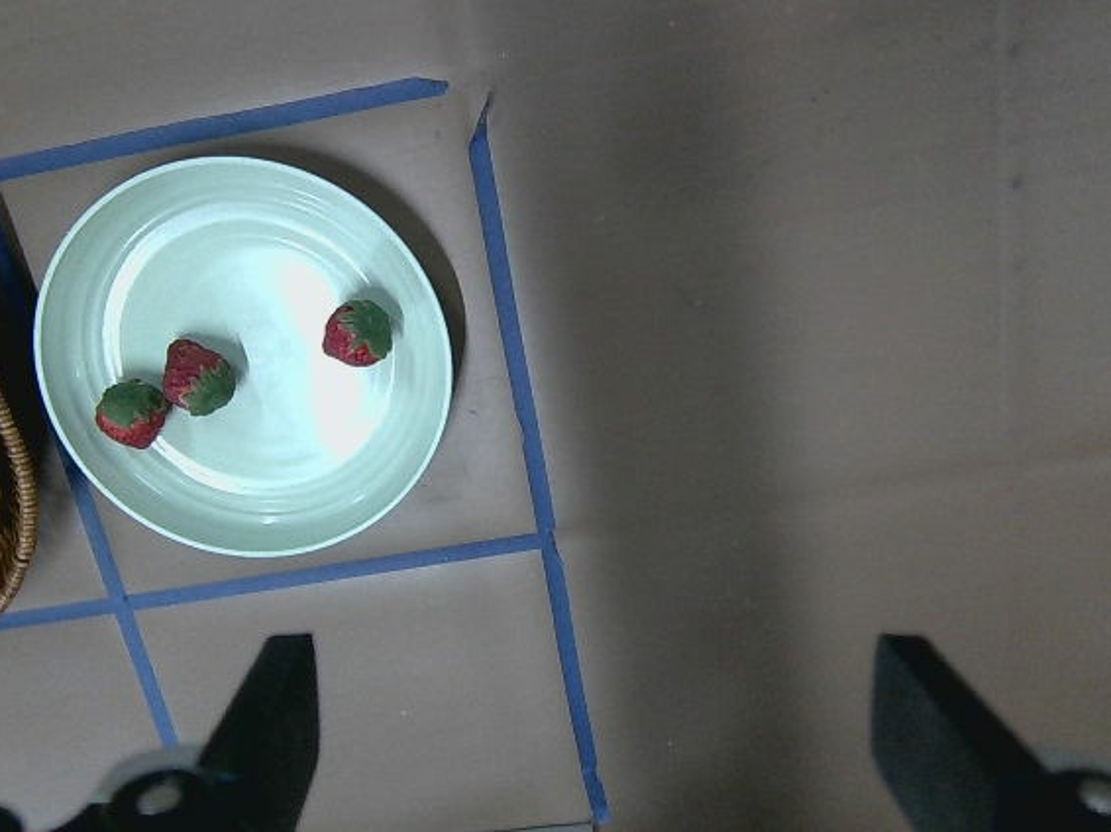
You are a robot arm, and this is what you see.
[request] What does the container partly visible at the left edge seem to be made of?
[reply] Woven wicker or a similar material
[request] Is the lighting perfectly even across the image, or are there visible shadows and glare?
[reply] The lighting is uneven, with visible shadows and some bright glare.
[request] Give your best guess for how wide the plate near (258, 246) is. (Unit: cm)
[reply] Best guess: 19.6 centimeters.
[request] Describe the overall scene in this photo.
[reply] A pale green plate holding three strawberries sits on a brownish surface marked off with blue tape. Part of a woven basket shows at the left edge, and two dark gripper fingers reach in from the bottom corners. The right side of the surface is mostly empty.
